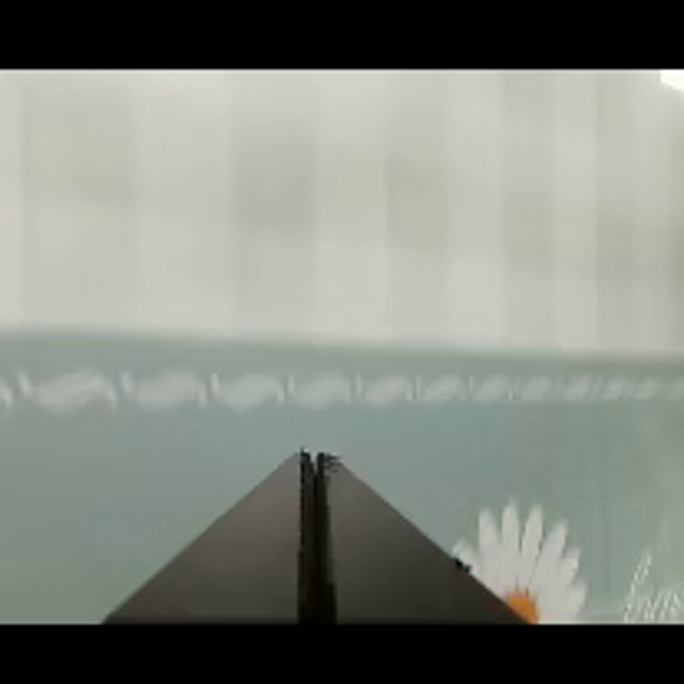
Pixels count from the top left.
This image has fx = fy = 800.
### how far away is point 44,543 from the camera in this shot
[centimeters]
25.1 cm.

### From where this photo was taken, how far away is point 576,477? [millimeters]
421 mm.

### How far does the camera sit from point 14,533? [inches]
9.7 in.

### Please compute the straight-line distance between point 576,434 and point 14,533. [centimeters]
28.7 cm.

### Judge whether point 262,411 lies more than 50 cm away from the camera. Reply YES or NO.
NO.

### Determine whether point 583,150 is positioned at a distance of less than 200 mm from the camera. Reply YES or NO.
NO.

